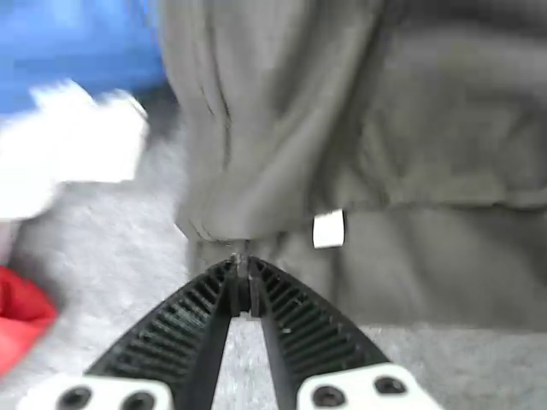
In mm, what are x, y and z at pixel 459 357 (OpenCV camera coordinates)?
(91, 73, 183)

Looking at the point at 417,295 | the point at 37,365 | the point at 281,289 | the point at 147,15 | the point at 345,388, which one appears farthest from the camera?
the point at 37,365

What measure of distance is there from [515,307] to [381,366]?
5.10 inches

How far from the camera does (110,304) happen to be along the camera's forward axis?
189mm

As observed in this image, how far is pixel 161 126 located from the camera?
177 mm

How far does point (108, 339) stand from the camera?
0.192 metres

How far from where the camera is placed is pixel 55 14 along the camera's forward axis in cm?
13.6

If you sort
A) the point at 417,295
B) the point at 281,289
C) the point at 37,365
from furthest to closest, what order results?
1. the point at 37,365
2. the point at 417,295
3. the point at 281,289

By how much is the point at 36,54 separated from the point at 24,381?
161 millimetres

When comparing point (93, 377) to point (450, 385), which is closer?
point (93, 377)

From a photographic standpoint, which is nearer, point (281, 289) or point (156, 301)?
point (281, 289)

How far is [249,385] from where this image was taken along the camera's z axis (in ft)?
0.623

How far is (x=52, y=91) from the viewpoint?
142mm

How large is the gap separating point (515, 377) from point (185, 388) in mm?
177

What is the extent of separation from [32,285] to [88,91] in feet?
0.326

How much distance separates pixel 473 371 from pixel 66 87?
0.699 ft

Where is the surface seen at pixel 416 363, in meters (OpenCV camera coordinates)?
(0.072, 0.076, 0.184)

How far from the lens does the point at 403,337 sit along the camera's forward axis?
18.3cm

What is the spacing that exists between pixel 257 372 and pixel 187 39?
152mm

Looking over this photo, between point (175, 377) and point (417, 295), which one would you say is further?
point (417, 295)

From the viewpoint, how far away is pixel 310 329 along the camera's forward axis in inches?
3.66

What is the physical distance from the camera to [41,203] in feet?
0.607

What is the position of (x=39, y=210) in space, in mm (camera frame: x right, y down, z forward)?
(-107, 4, 186)
